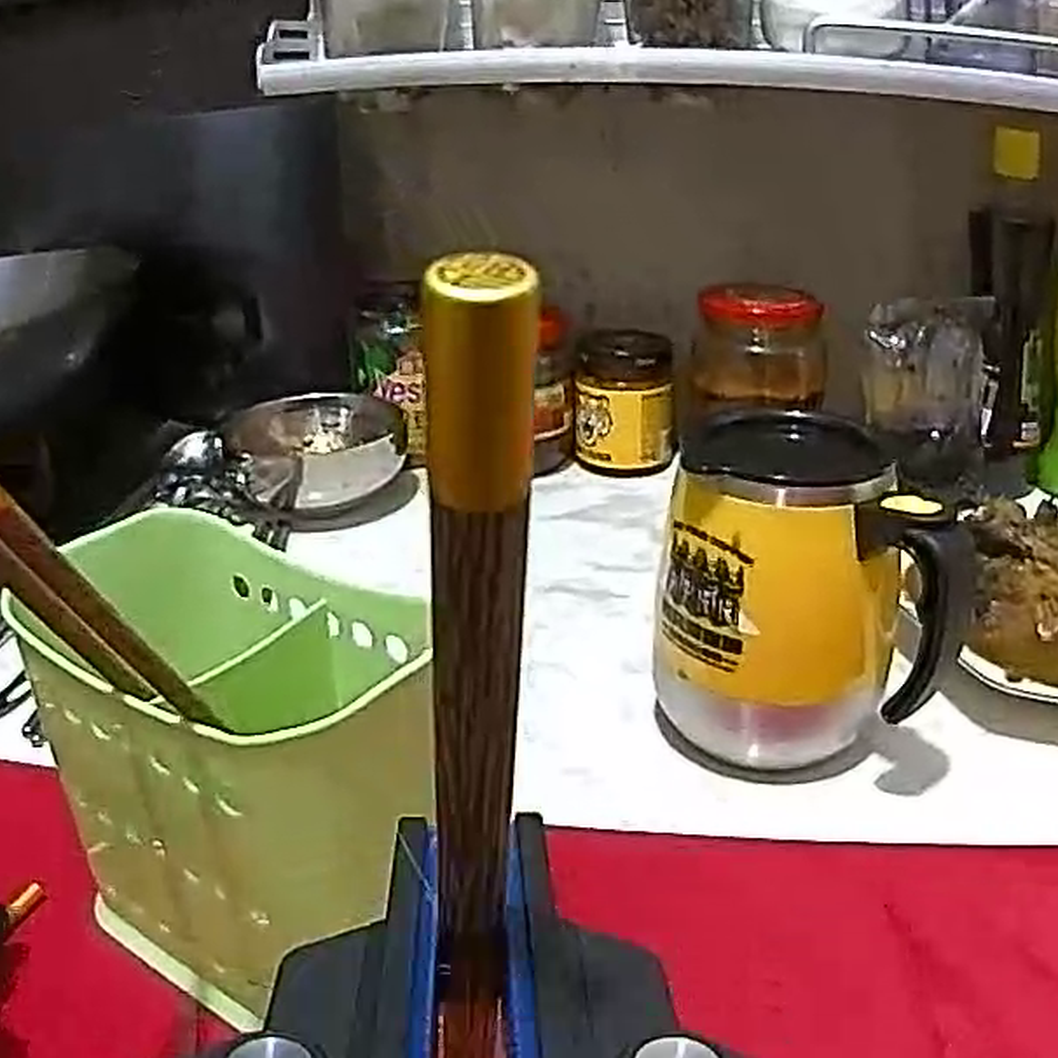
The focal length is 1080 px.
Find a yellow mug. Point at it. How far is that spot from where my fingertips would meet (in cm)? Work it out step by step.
Where the fingertips would meet: at (471, 886), depth ~ 12.9 cm
Yellow mug: at (795, 535), depth ~ 38.4 cm
Ahead = object depth - fingertip depth = 38.4 - 12.9 = 25.5 cm
Right of the fingertips ~ 12.1 cm
Down from the fingertips ~ -5.7 cm
Distance = sqrt(ahead**2 + right**2 + down**2) = sqrt(25.5**2 + 12.1**2 + (-5.7)**2) = 28.8 cm
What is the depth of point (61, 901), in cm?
37.9
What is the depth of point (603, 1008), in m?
0.086
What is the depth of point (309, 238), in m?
0.757
